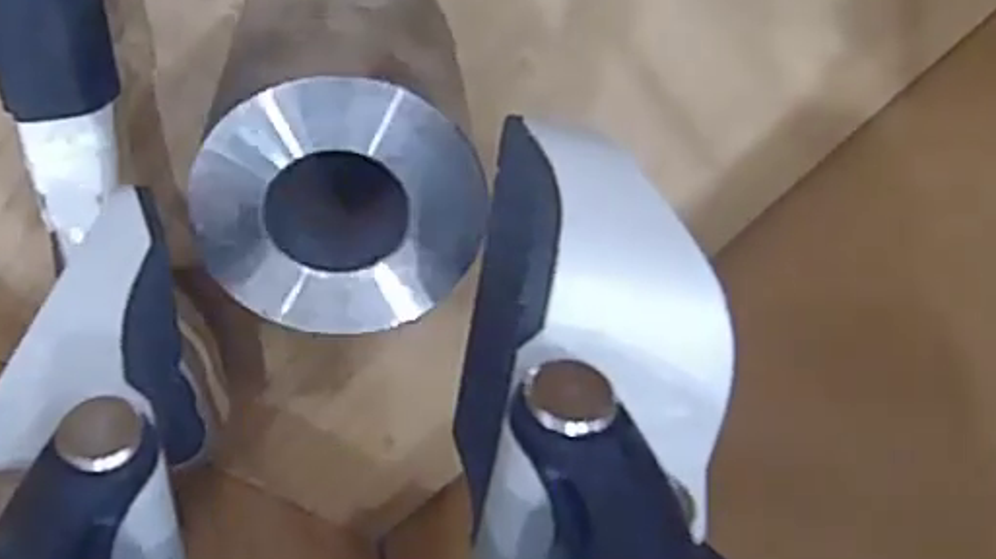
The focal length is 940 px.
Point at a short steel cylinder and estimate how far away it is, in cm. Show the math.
Pixel: (340, 202)
Edges: (189, 180), (467, 115)
Size in the image = √((467 − 189)² + (180 − 115)²) = 285 px
True size ≈ 3.6 cm
Depth = focal length × true size / size in the image = 940 × 3.6 / 285 = 11.9 cm
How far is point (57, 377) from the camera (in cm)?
9.7
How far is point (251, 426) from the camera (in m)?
0.209
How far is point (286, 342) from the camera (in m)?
0.198
